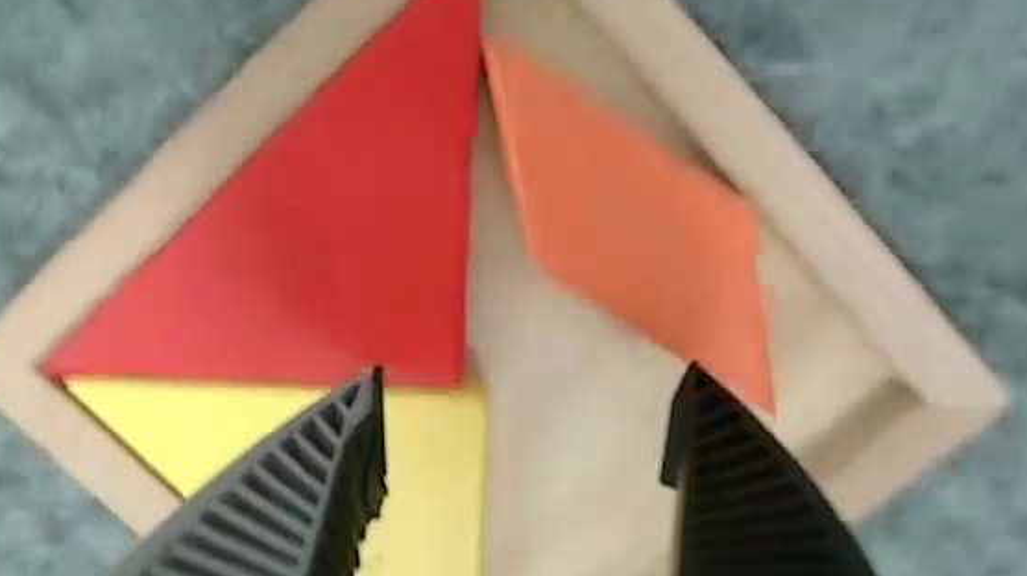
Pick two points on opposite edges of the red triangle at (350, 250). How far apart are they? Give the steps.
True size ≈ 4.3 cm
Endpoints: (255, 154), (463, 364)
Apparent size = √((463 − 255)² + (364 − 154)²) = 296 px
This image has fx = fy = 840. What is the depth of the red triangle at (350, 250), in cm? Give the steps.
Depth = focal length × true size / apparent size = 840 × 4.3 / 296 = 12.2 cm
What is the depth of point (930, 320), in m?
0.121
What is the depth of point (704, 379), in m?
0.116
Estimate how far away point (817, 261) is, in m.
0.119
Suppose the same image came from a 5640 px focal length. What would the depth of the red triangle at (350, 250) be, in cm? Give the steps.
Depth = focal length × true size / apparent size = 5640 × 4.3 / 296 = 81.9 cm
